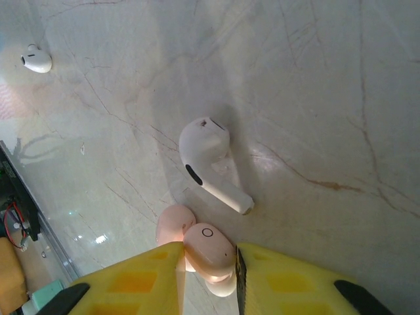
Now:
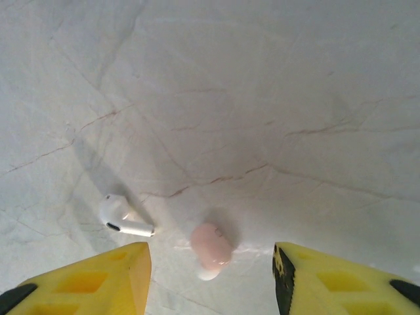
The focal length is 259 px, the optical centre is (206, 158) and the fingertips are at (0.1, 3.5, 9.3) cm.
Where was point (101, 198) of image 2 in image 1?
[192, 119]
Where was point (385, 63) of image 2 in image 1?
out of view
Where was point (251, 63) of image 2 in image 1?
out of view
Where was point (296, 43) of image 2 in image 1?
out of view
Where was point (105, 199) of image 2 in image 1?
[199, 125]
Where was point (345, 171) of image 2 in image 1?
out of view
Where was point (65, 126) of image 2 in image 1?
out of view
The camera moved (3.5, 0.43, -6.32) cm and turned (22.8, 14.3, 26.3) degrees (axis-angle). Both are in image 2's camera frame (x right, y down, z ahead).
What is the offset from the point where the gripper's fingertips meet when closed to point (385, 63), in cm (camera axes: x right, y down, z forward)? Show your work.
In image 1: out of view, so can't triangulate
Estimated depth ≈ 8.8 cm
Right of the camera = (x - centre x) · depth / focal length = (385 - 206) · 8.8 / 259 = 6.1 cm
Down from the camera = (y - centre y) · depth / focal length = (63 - 158) · 8.8 / 259 = -3.2 cm
From the fingertips = (right, down, depth) - fingertips = (6.1, -3.2, 8.8) - (0.1, 3.5, 9.3) = (6.0, -6.7, -0.5) cm
Between the fingers? no
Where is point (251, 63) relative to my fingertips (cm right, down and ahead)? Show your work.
In image 1: out of view, so can't triangulate
Estimated depth ≈ 10.5 cm
Right of the camera = (x - centre x) · depth / focal length = (251 - 206) · 10.5 / 259 = 1.8 cm
Down from the camera = (y - centre y) · depth / focal length = (63 - 158) · 10.5 / 259 = -3.9 cm
From the fingertips = (right, down, depth) - fingertips = (1.8, -3.9, 10.5) - (0.1, 3.5, 9.3) = (1.7, -7.4, 1.2) cm
Between the fingers? no
